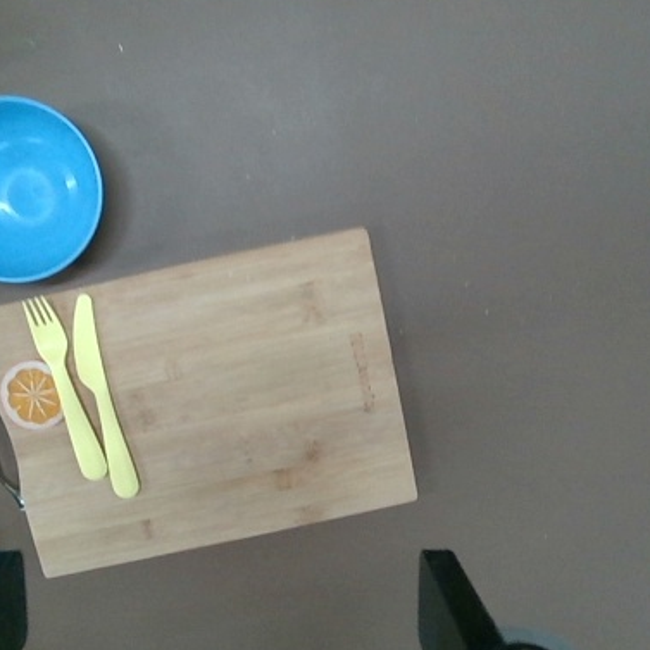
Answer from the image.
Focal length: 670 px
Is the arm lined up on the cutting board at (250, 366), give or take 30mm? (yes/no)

Yes.

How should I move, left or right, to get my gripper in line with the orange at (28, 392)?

Left.

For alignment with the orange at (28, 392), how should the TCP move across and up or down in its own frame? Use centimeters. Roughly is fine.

Left: 18cm / down: 4cm.

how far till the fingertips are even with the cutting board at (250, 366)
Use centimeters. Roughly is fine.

~39cm.

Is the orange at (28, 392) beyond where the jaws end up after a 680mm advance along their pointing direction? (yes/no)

No.

